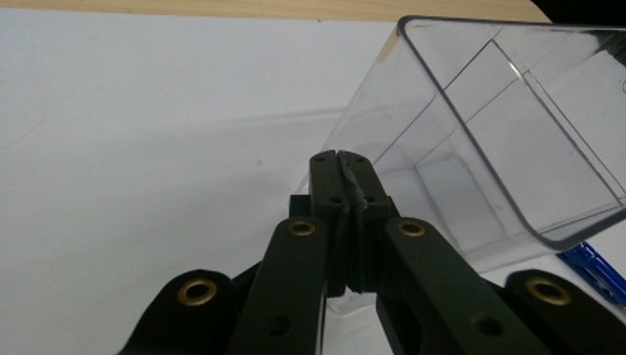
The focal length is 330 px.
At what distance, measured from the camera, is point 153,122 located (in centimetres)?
15.9

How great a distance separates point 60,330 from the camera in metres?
0.110

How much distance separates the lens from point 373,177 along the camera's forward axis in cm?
9.5

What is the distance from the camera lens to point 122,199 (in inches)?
5.40

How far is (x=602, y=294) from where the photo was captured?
0.642 ft

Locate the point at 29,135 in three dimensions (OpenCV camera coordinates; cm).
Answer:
(-12.1, -1.8, 13.8)

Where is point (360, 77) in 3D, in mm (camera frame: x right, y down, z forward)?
(32, -69, 224)

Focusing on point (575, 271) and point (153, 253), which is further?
point (575, 271)

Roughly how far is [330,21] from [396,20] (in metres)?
0.104

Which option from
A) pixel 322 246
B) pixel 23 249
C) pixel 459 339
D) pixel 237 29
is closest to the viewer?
pixel 459 339

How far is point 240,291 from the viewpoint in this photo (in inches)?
2.60

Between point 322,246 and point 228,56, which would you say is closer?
point 322,246

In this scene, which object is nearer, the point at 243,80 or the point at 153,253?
the point at 153,253

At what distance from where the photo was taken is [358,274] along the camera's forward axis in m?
0.085

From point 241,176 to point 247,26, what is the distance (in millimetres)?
114

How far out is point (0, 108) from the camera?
140 mm

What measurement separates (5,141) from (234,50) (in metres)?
0.121

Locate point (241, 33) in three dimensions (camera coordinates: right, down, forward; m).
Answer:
(-0.046, -0.093, 0.210)

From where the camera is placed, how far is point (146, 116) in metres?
0.159

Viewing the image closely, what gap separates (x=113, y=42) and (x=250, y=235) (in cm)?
13.1

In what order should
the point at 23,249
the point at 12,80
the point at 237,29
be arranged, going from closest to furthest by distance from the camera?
the point at 23,249 < the point at 12,80 < the point at 237,29

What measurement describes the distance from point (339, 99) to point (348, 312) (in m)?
0.126

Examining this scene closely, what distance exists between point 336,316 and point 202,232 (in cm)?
6.8
